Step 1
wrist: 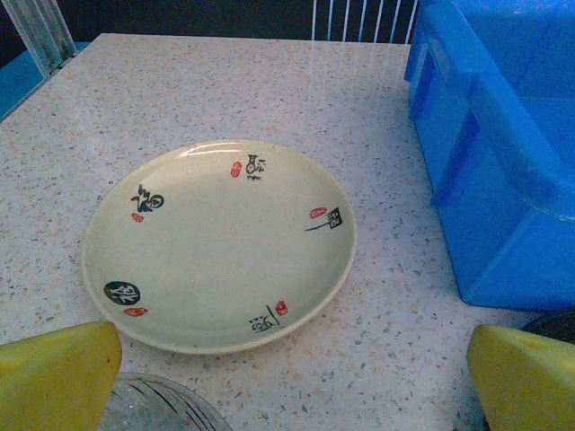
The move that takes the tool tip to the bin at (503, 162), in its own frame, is 2.9 inches to the right, 1.3 inches up and 2.0 inches forward.
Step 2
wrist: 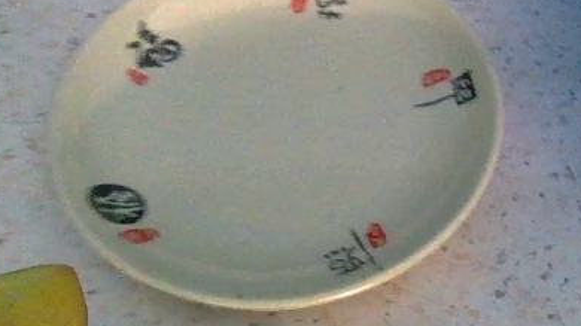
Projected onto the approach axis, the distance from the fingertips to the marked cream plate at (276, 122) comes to 4.5 inches.
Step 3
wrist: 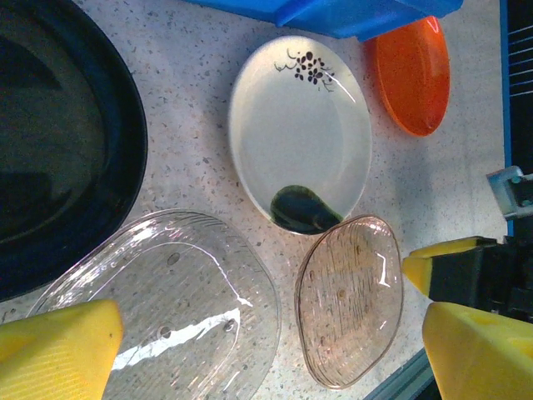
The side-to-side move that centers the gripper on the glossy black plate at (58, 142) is 4.2 inches to the left.
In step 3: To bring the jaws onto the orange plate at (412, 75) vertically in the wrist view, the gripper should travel 1.3 inches up.
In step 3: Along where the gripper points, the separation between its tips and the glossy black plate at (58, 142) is 3.4 inches.
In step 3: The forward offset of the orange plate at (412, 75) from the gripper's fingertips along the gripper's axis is 12.8 inches.
